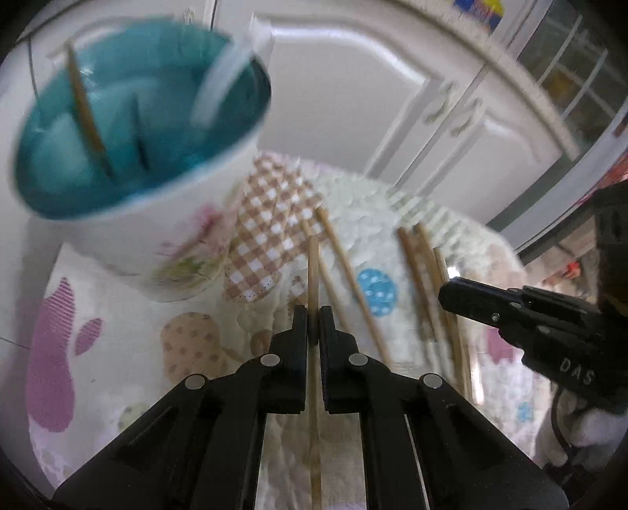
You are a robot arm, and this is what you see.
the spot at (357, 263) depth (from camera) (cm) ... 19.8
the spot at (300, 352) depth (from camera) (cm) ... 8.4
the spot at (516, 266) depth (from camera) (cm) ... 28.6
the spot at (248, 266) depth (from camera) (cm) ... 17.0
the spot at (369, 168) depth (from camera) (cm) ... 49.4
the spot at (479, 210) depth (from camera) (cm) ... 62.6
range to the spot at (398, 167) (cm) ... 49.0
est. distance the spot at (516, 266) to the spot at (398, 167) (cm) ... 32.7
